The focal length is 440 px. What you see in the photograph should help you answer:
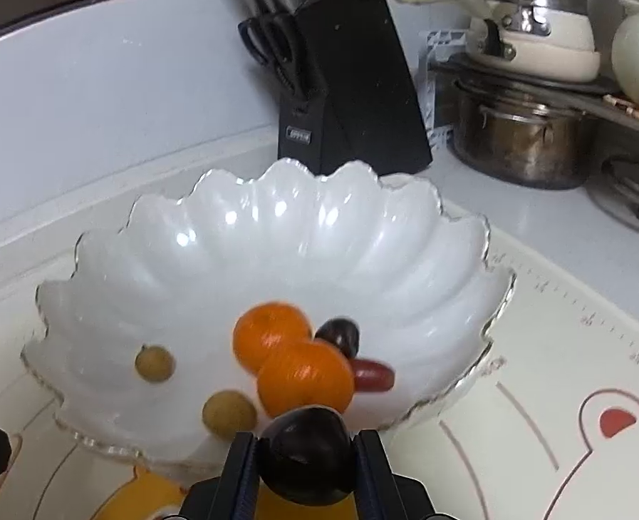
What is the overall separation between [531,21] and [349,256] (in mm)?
348

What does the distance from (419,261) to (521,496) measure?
17.2 centimetres

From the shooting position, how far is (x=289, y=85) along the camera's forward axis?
0.420 m

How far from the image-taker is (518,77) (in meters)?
0.428

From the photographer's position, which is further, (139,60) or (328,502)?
(139,60)

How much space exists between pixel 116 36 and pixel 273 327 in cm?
34.7

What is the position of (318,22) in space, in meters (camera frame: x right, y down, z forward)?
(0.001, -0.215, 0.355)

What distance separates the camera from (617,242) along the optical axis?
383mm

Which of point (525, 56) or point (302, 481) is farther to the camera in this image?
point (525, 56)

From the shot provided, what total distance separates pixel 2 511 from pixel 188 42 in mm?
447

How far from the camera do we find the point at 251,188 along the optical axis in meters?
0.363

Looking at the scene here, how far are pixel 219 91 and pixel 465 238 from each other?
32.7 centimetres

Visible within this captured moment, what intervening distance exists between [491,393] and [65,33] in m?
0.475

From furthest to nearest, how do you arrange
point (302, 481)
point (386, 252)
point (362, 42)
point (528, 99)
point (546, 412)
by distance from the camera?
point (528, 99) > point (362, 42) > point (386, 252) > point (546, 412) > point (302, 481)

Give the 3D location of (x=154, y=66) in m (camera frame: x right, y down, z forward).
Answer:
(-0.168, -0.208, 0.407)

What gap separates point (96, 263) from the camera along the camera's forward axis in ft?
0.950

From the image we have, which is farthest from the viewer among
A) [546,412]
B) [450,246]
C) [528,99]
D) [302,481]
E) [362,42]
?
[528,99]

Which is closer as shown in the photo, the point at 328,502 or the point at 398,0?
the point at 328,502

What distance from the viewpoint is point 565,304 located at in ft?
1.000

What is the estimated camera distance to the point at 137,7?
366mm

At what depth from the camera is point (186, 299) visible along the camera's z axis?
320 mm

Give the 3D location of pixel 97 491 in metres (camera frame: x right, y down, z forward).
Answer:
(-0.123, 0.123, 0.195)

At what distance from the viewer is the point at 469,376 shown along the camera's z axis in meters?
0.162
